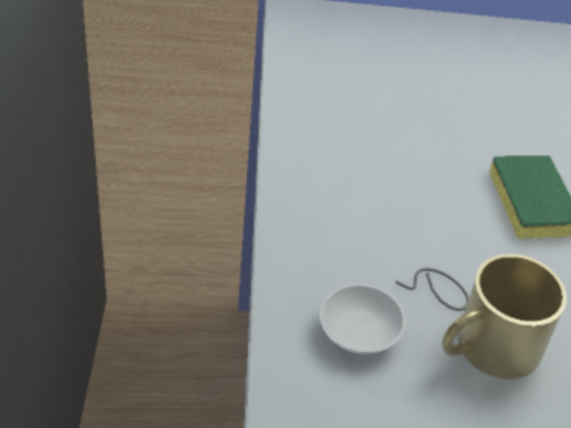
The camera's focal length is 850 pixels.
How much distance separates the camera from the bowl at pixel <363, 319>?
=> It's about 32.4 inches away.
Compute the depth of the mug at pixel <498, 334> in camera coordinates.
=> Close to 29.6 inches.
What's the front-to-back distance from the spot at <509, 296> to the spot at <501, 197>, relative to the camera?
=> The spot at <501, 197> sits 5.2 inches further back.
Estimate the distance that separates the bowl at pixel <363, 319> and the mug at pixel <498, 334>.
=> My estimate is 5.3 inches.
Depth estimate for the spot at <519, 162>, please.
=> It's about 38.5 inches away.
